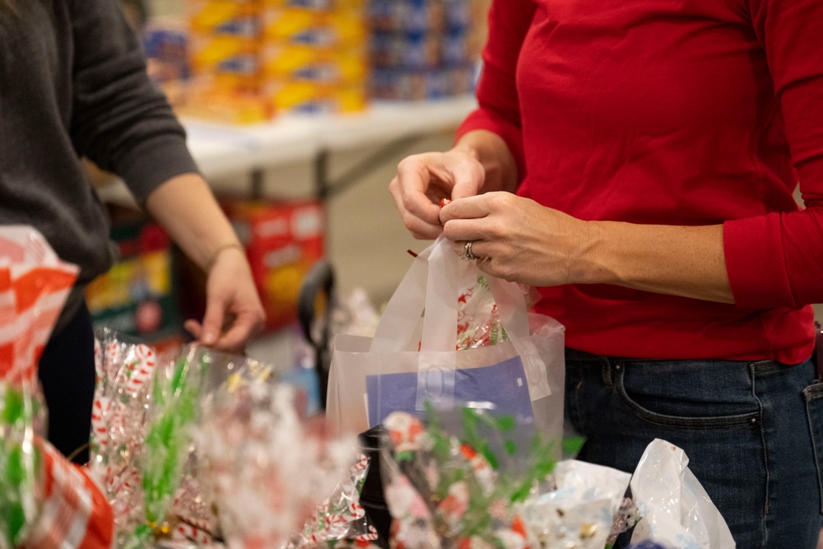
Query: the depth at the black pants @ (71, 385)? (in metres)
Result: About 1.495 metres.
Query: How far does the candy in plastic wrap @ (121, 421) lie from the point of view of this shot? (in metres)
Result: About 1.210 metres.
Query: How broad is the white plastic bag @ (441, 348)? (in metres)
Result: About 0.225 metres.
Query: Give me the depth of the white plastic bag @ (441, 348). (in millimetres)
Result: About 1305 millimetres.
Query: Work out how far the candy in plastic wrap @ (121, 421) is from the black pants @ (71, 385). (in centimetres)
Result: About 30.7 centimetres.
